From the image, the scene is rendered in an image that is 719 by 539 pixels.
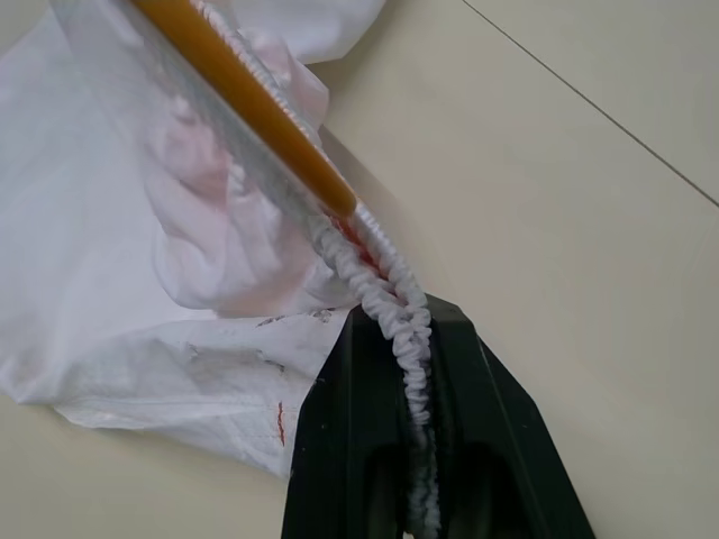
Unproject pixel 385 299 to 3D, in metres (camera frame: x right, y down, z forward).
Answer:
(0.005, 0.005, 0.069)

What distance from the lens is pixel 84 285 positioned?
21.3 cm

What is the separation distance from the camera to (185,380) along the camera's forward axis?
15.5 centimetres

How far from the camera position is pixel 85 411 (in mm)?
186

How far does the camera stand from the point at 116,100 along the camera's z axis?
0.21 m

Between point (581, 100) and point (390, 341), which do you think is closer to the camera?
point (390, 341)

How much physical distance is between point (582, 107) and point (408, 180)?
0.12 meters

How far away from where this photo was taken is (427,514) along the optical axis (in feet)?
0.21

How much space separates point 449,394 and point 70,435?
8.19 inches

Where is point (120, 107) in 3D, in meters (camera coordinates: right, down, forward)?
(-0.112, -0.078, 0.210)

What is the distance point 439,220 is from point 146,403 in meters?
0.15

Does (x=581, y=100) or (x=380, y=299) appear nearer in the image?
(x=380, y=299)

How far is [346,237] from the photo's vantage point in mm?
69

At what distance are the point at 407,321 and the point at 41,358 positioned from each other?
0.21 meters

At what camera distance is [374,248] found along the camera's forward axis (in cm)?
6.9

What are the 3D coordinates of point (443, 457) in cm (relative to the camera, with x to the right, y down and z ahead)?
(1.2, 2.6, 6.1)

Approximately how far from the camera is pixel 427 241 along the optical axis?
20.4 centimetres

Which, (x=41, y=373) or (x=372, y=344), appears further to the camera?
(x=41, y=373)

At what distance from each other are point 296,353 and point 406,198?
0.406 feet

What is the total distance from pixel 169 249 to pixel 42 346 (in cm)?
9.0

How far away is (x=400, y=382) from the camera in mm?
63
